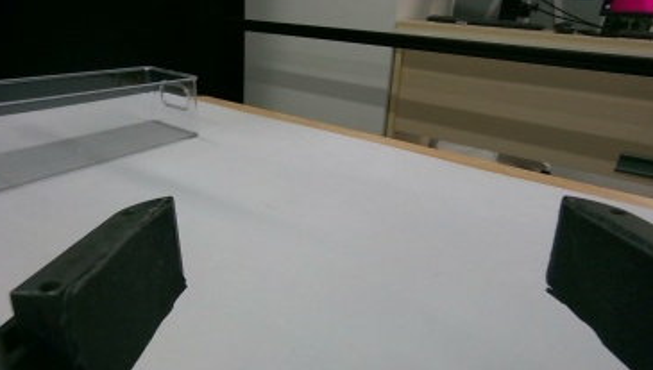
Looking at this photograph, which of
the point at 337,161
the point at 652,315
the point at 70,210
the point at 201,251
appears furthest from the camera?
the point at 337,161

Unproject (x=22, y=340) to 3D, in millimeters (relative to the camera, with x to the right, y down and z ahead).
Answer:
(-45, 23, 58)

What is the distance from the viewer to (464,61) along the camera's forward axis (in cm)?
139.4

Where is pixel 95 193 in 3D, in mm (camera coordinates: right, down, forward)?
(-201, 8, 340)

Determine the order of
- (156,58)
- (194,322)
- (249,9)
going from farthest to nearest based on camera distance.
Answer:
1. (249,9)
2. (156,58)
3. (194,322)

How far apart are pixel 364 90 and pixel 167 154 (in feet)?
4.155

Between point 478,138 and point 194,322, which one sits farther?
point 478,138

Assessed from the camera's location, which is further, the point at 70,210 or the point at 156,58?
the point at 156,58

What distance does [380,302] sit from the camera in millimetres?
233

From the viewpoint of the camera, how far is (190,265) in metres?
0.256

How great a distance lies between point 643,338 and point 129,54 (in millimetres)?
1428

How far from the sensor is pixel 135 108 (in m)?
0.415

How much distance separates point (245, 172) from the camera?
15.79 inches

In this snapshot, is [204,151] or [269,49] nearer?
[204,151]

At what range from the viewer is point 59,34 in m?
1.061

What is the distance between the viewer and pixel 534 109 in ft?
4.360

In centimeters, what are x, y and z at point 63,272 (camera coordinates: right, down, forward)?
(-4.2, 1.4, 6.2)

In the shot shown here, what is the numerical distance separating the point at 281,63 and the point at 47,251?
162.0 centimetres

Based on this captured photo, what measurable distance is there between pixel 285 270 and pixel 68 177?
0.250 m

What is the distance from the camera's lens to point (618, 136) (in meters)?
1.225

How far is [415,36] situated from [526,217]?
91.7 centimetres

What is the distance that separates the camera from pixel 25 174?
0.347 metres

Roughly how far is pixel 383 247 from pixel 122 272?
0.234m
